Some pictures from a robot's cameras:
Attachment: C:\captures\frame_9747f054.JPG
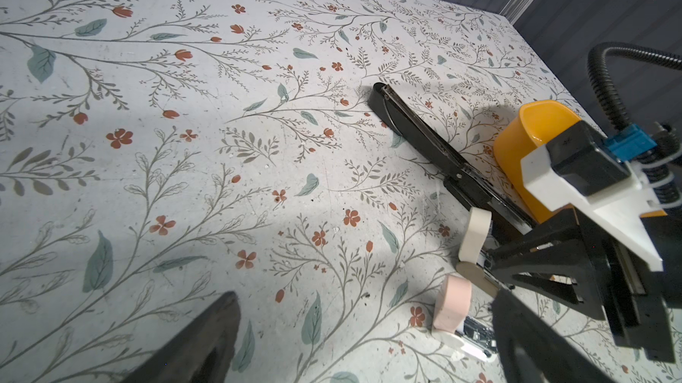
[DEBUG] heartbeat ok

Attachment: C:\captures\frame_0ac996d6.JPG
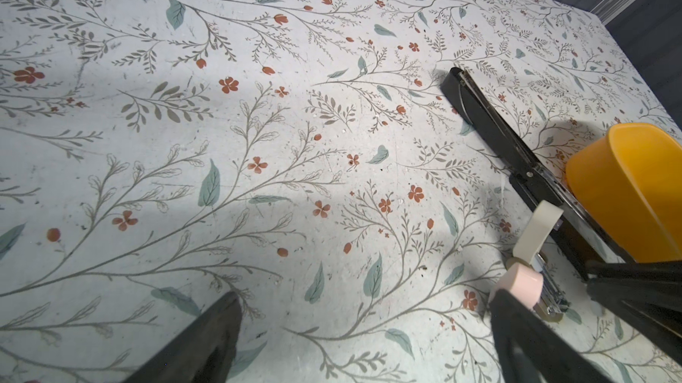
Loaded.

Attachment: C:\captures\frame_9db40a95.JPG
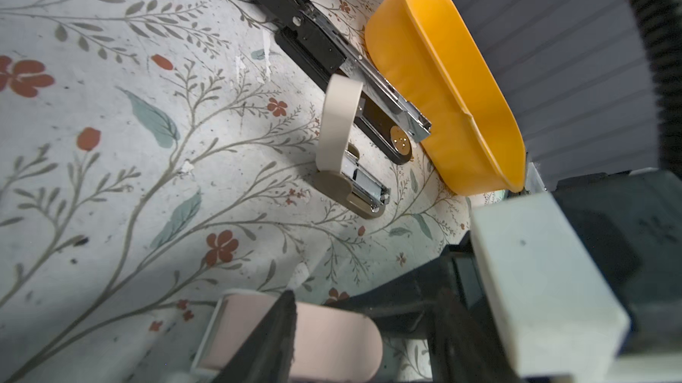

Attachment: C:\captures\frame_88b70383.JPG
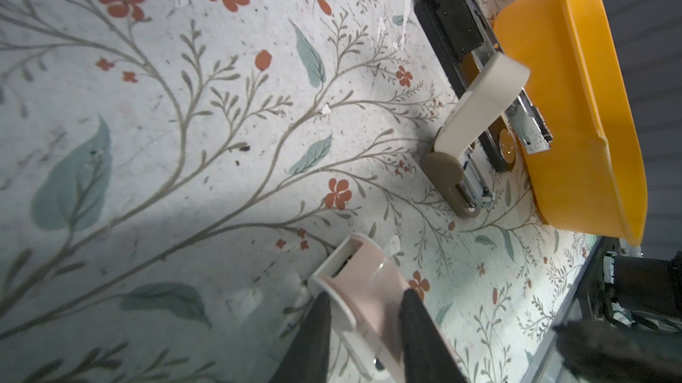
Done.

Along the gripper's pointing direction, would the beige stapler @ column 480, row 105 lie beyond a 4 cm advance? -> yes
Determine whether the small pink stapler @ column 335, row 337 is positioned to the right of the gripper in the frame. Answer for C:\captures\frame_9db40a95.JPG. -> no
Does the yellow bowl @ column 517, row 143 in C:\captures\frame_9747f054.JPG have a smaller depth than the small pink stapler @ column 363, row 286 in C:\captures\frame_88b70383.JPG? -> no
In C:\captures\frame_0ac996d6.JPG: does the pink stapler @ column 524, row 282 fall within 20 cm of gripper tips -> yes
